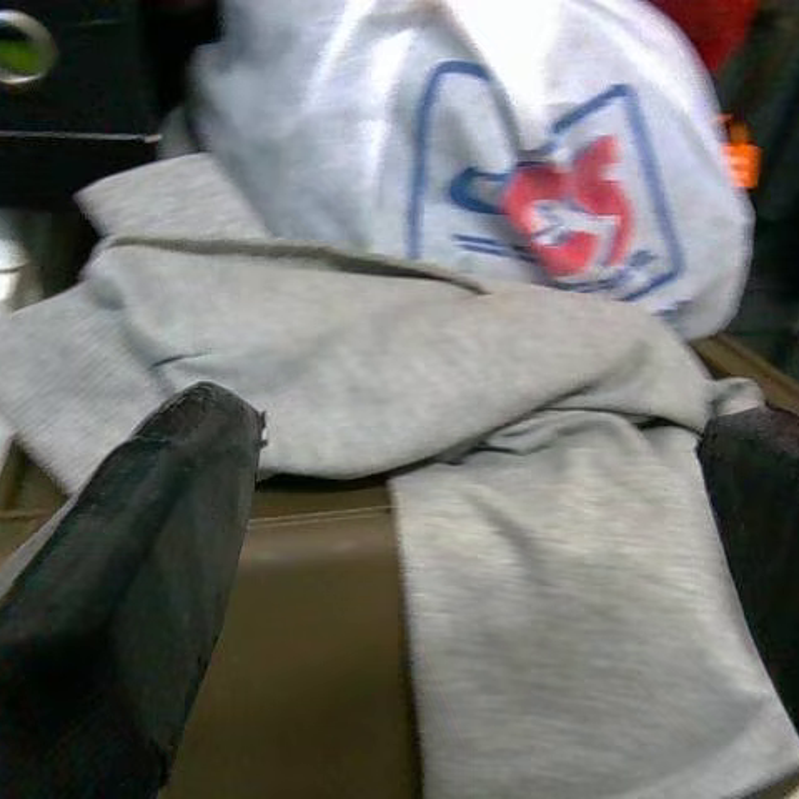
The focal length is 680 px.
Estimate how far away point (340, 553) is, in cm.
20.6
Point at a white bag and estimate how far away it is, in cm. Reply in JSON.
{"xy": [508, 150], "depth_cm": 30.0}
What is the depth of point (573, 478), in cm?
23.8
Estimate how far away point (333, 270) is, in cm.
26.5
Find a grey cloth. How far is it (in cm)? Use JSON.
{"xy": [441, 368], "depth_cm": 23.5}
